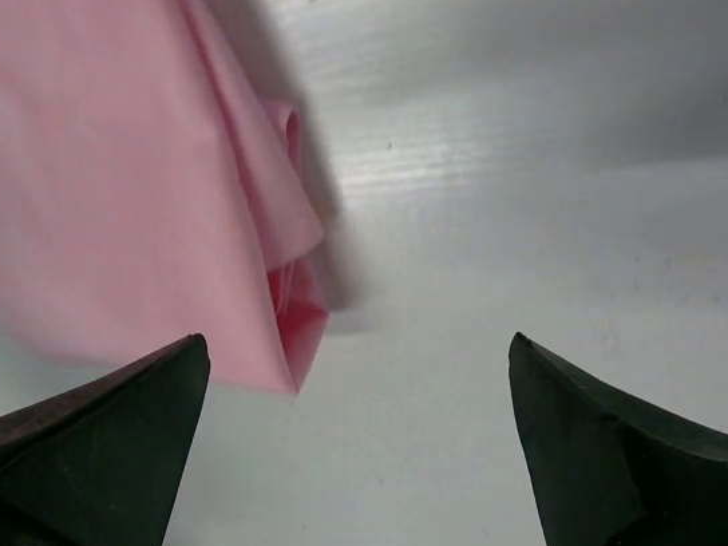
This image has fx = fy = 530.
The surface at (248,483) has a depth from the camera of 0.38 meters.
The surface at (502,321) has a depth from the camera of 0.23 meters.
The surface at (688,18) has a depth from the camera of 0.15 meters.
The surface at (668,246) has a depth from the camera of 0.18 meters.
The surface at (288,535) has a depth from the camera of 0.41 meters.
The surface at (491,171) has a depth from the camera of 0.19 meters.
